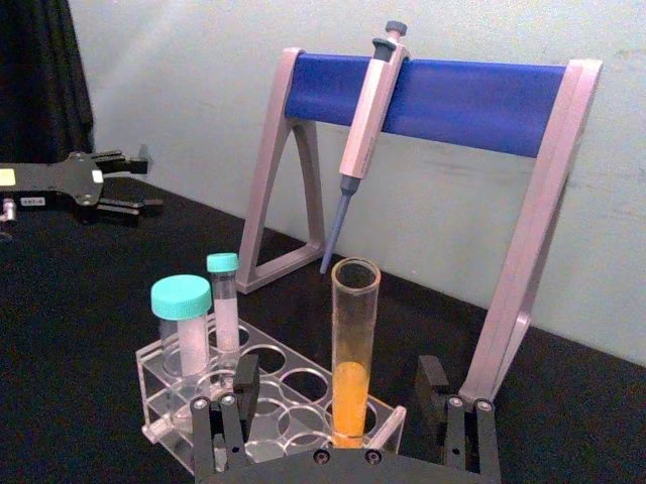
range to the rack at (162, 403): 26 cm
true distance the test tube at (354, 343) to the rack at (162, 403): 17 cm
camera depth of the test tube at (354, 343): 16 cm
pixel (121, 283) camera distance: 48 cm
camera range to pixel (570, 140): 28 cm
